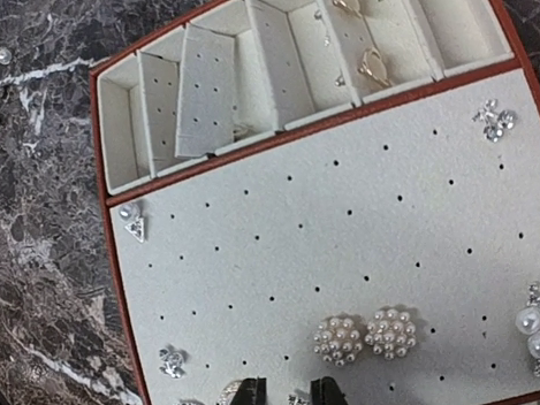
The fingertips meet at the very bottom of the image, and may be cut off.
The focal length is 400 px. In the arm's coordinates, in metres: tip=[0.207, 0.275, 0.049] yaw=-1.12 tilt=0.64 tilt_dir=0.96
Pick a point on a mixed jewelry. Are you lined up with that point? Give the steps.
Mixed jewelry: at (371, 336)
Going straight down, the gripper lands at: (305, 375)
Error right in the image ≈ 0.019 m
Error up in the image ≈ 0.014 m
Image right, in the arm's axes = (cos(yaw), sin(yaw)) = (cos(-1.12), sin(-1.12)) = (0.436, -0.900)
Image up, in the arm's axes = (-sin(yaw), cos(yaw)) = (0.900, 0.436)
Move = error right · image right + error up · image up = 0.019 · (0.436, -0.900) + 0.014 · (0.900, 0.436) = (0.021, -0.011) m
New position = tip + move = (0.207, 0.275) + (0.021, -0.011) = (0.228, 0.264) m
Distance to move = √(0.021² + (-0.011)²) = 0.024 m
Lined up (within 0.02 m)? 0.024 ≥ 0.02, so no
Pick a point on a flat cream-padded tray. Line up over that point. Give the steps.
Flat cream-padded tray: at (274, 228)
Going straight down, the gripper lands at: (305, 375)
Error right in the image ≈ -0.009 m
Error up in the image ≈ 0.044 m
Image right, in the arm's axes = (cos(yaw), sin(yaw)) = (cos(-1.12), sin(-1.12)) = (0.436, -0.900)
Image up, in the arm's axes = (-sin(yaw), cos(yaw)) = (0.900, 0.436)
Move = error right · image right + error up · image up = -0.009 · (0.436, -0.900) + 0.044 · (0.900, 0.436) = (0.036, 0.027) m
New position = tip + move = (0.207, 0.275) + (0.036, 0.027) = (0.243, 0.302) m
Distance to move = √(0.036² + 0.027²) = 0.045 m
Lined up already (within 0.02 m)? 0.045 ≥ 0.02, so no
